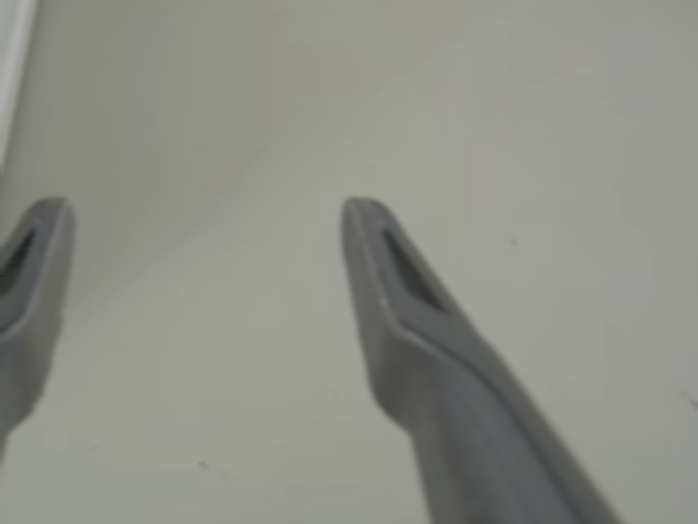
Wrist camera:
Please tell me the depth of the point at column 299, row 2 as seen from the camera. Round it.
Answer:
It's roughly 29 inches from the lens.
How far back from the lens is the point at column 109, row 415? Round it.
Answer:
Roughly 17 inches.
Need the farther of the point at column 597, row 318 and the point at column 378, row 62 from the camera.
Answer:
I think the point at column 378, row 62.
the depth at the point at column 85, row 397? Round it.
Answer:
Roughly 17 inches.
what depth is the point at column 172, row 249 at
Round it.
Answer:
Looks like 21 inches.
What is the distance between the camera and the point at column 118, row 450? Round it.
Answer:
It's roughly 17 inches from the lens.
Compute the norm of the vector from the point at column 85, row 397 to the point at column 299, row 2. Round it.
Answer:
19 inches or so.
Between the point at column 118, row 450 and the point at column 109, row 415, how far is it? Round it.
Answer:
Around 1 inch, point to point.
